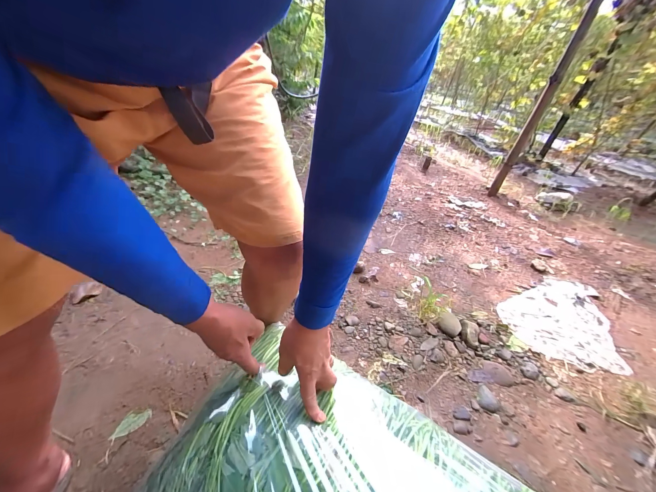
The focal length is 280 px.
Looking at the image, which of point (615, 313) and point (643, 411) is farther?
point (615, 313)

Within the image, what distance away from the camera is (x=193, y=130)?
0.35 meters

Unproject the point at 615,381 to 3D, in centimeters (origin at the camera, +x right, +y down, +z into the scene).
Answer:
(81.4, 38.3, 78.3)

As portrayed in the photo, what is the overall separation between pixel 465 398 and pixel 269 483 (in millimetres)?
581

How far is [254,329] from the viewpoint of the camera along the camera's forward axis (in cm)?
45.0

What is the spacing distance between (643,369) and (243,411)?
1226mm

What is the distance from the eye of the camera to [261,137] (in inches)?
15.79

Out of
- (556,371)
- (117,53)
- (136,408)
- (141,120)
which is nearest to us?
(117,53)

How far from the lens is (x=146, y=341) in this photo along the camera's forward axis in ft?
2.62

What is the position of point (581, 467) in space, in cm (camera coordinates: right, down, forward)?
(57.0, 49.8, 62.0)

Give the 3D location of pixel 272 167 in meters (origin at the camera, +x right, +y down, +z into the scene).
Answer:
(-0.082, -0.116, 0.409)

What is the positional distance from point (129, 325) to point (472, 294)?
1.17m

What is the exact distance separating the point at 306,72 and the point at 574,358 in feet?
3.60

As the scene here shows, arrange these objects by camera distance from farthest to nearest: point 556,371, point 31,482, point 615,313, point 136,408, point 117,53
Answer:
1. point 615,313
2. point 556,371
3. point 136,408
4. point 31,482
5. point 117,53

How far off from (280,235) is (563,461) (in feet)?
2.70

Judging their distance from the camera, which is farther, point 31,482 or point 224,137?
point 31,482

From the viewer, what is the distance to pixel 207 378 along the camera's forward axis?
0.72m

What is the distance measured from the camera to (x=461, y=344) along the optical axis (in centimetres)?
84.6

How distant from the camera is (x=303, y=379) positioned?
41.6cm

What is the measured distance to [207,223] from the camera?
126.3 centimetres

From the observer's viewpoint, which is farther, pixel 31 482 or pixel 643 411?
pixel 643 411

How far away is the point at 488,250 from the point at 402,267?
45.4cm

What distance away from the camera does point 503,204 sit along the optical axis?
1729 millimetres
